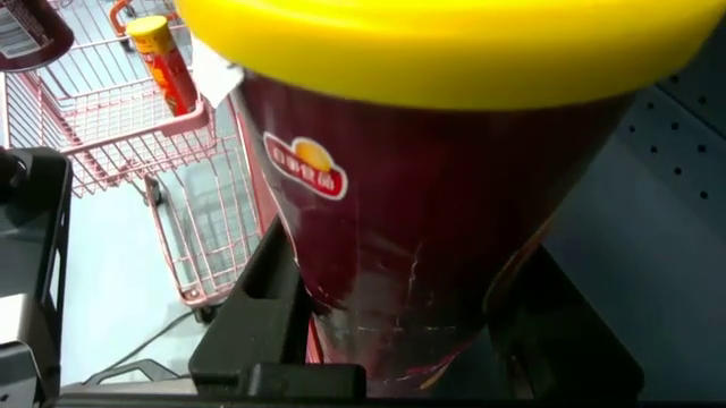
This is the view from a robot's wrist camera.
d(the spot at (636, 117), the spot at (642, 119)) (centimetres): 0.6
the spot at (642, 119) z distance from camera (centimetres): 31.2
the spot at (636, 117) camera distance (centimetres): 31.7
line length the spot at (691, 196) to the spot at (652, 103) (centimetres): 8.1
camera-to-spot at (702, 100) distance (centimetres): 27.7
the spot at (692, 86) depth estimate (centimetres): 27.8
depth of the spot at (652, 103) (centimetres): 30.7
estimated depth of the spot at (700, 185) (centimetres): 27.9
